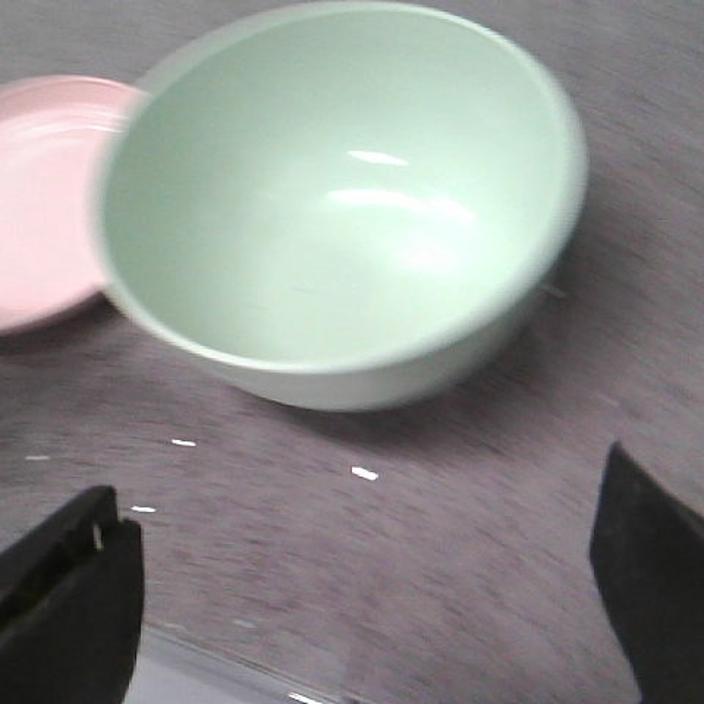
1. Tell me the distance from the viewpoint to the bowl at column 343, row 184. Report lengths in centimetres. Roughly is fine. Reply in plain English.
The estimated depth of the bowl at column 343, row 184 from the camera is 39 cm.
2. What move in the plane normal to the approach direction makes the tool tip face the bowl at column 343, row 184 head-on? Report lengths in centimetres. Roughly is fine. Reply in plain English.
The lateral and vertical move bringing the gripper in line with the bowl at column 343, row 184 is 1 cm to the left and 1 cm up.
